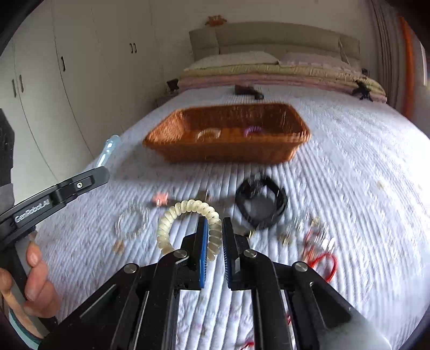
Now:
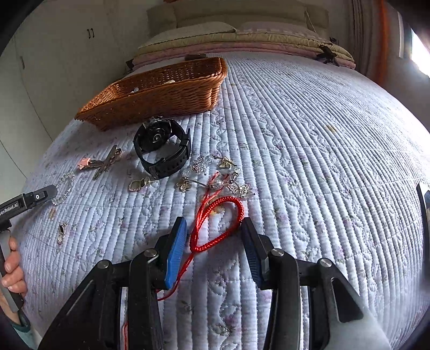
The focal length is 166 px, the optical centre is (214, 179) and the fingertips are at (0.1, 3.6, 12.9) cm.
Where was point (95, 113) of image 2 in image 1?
[170, 147]
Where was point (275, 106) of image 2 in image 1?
[339, 161]
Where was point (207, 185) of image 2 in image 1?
[303, 241]
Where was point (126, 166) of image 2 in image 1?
[221, 213]
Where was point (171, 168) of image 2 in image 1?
[272, 223]
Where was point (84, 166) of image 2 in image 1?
[162, 203]
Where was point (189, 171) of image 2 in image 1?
[287, 227]
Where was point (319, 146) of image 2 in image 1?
[374, 204]
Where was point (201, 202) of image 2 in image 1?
[302, 256]
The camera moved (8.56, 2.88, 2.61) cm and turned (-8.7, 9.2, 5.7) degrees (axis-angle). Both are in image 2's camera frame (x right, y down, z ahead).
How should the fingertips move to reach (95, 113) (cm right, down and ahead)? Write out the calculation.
In image 1: (170, 147)
Lens distortion: too large to triangulate
Depth: about 21.0 cm
Right of the camera: about -20.3 cm
Down from the camera: about -11.1 cm
From the fingertips = (right, down, depth) - fingertips = (-20.3, -11.1, 21.0) - (0.1, 3.6, 12.9) = (-20.4, -14.7, 8.1) cm
Between the fingers? no
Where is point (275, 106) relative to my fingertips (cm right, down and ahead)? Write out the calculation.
In image 1: (339, 161)
Lens distortion: too large to triangulate
Depth: about 24.5 cm
Right of the camera: about 10.2 cm
Down from the camera: about -12.2 cm
From the fingertips = (right, down, depth) - fingertips = (10.2, -12.2, 24.5) - (0.1, 3.6, 12.9) = (10.1, -15.8, 11.6) cm
Between the fingers? no
